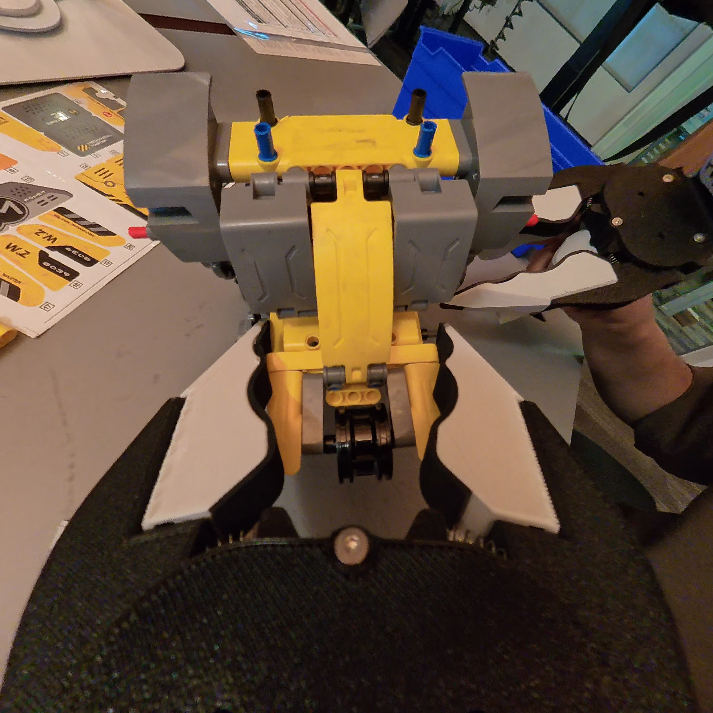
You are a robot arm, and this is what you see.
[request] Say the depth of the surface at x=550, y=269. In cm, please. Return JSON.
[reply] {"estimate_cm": 18.9}
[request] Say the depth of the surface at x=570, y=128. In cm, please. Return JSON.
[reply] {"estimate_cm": 453.0}
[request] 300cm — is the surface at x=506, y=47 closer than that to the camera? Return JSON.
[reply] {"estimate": false}
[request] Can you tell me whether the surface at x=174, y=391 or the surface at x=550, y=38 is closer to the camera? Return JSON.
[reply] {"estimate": "surface at x=174, y=391"}
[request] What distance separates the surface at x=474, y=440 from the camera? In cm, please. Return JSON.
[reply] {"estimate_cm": 7.7}
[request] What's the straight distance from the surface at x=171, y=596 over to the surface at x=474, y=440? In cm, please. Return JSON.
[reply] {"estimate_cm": 6.8}
